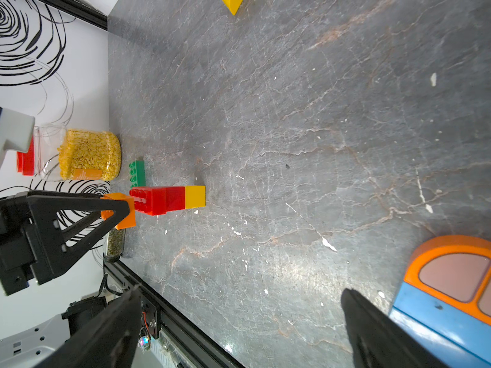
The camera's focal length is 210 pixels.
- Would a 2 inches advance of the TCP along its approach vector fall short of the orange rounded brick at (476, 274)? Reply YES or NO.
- NO.
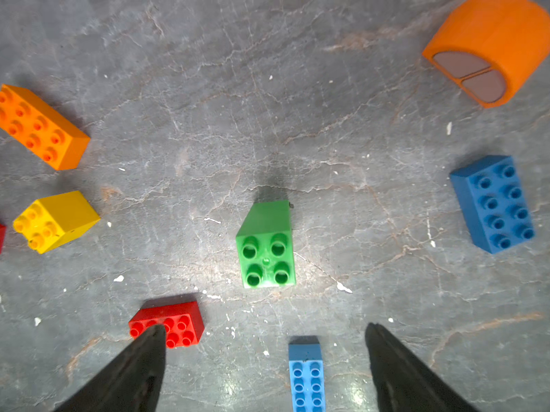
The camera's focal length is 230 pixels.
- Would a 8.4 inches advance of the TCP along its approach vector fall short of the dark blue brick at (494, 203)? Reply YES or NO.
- NO.
